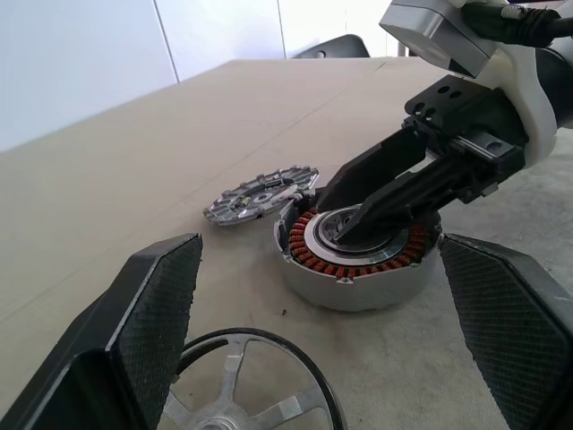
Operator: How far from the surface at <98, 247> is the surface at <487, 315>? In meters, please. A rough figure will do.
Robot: 0.28 m
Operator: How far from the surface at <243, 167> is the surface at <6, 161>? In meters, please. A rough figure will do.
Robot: 0.37 m
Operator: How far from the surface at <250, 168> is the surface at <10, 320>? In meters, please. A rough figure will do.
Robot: 0.22 m
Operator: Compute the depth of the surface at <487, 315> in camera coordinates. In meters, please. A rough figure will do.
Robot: 0.08 m
